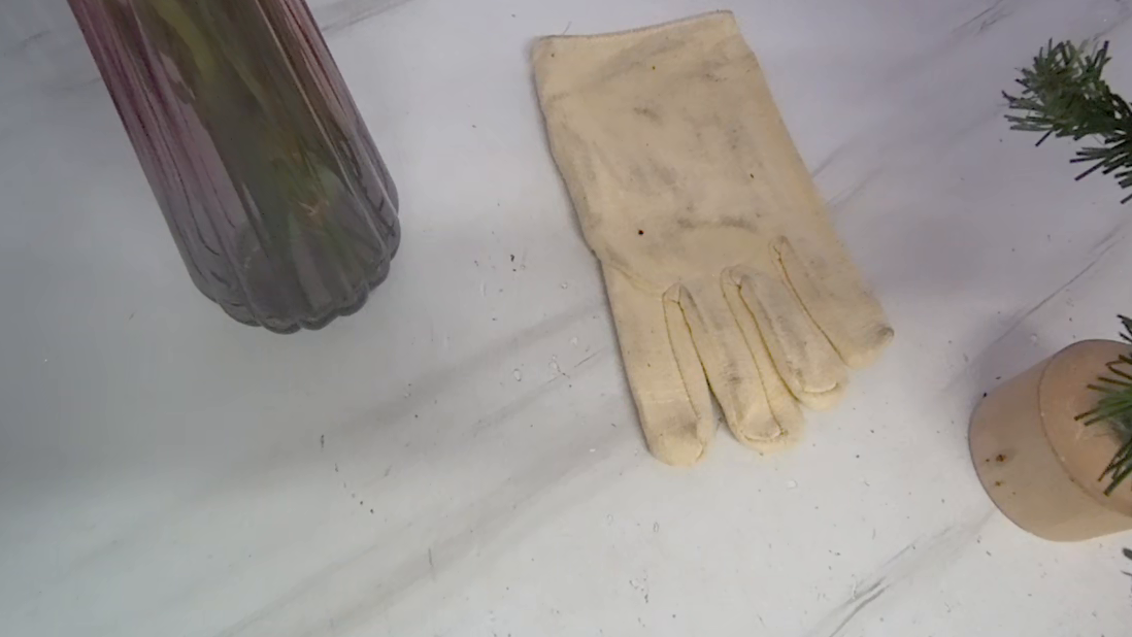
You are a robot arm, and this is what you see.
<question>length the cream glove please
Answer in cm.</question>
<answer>Estimated 24.6 cm.</answer>
